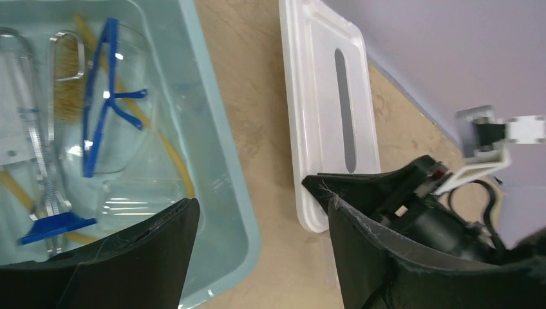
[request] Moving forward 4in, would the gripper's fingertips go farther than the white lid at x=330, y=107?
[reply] Nope
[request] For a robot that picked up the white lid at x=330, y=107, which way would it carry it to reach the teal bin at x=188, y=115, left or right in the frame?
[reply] Left
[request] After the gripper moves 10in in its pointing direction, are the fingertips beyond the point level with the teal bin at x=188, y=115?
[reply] Yep
